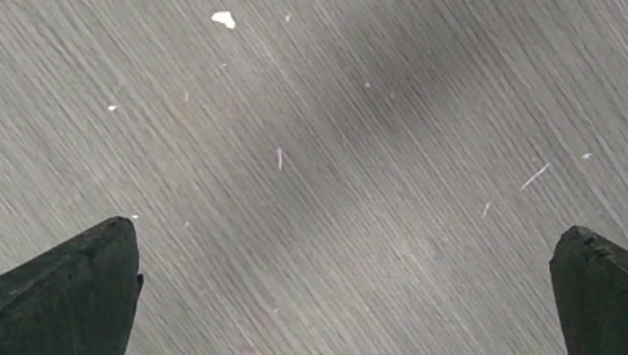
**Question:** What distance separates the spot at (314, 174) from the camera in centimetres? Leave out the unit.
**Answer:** 31.7

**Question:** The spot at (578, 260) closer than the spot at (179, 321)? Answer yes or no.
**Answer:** Yes

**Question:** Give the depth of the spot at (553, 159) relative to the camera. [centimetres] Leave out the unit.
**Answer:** 31.1

